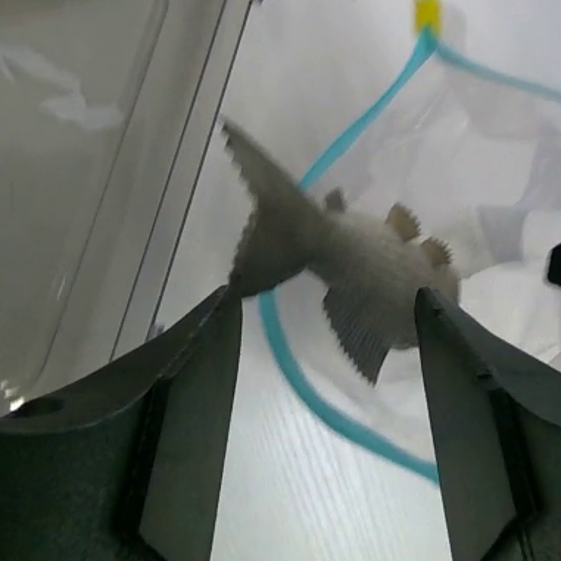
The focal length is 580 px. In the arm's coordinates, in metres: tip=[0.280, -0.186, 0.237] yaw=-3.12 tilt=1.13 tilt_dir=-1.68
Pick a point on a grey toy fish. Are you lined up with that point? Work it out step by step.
Grey toy fish: pixel (301, 231)
Going straight down, the gripper lands at: (242, 345)
Offset right in the image ≈ 0.000 m
Offset up in the image ≈ 0.030 m
Image right, in the arm's axes = (cos(yaw), sin(yaw)) = (cos(-3.12), sin(-3.12)) = (-1.000, -0.022)
Image up, in the arm's axes = (-sin(yaw), cos(yaw)) = (0.022, -1.000)
Move = offset right * image right + offset up * image up = 0.000 * (-1.000, -0.022) + 0.030 * (0.022, -1.000) = (0.001, -0.030) m
Target = tip + move = (0.280, -0.186) + (0.001, -0.030) = (0.281, -0.216) m
Length of the move = sqrt(0.001^2 + (-0.030)^2) = 0.030 m
Lined up (within 0.02 m)? 0.030 >= 0.02, so no
